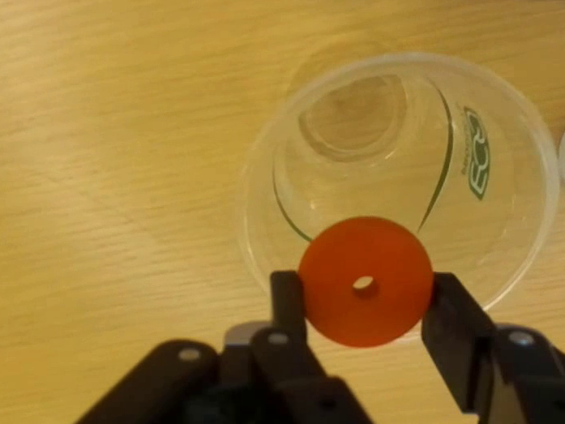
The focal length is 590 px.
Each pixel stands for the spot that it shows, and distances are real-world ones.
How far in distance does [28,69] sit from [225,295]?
0.483ft

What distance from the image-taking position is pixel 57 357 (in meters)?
0.334

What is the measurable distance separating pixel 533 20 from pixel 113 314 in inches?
9.81

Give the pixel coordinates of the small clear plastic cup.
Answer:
[400,169]

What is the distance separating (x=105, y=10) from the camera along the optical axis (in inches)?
9.94

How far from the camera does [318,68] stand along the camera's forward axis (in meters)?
0.265

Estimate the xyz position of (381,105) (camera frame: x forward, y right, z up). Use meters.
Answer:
(0.271, 0.044, 0.048)

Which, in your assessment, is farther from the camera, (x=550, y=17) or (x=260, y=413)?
(x=550, y=17)

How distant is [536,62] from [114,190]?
0.661ft

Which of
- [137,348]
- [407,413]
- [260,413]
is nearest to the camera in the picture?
[260,413]

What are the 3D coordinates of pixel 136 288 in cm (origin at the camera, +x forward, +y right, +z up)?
(31.4, -7.8, -4.1)

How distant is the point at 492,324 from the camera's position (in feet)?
0.447

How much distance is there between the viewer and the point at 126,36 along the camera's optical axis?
0.844ft

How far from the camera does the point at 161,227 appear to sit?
0.299 metres

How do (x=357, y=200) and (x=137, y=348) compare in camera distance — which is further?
(x=137, y=348)

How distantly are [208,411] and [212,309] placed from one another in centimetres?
21.0

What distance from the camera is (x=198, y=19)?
0.836 feet

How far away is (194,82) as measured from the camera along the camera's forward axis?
267 millimetres
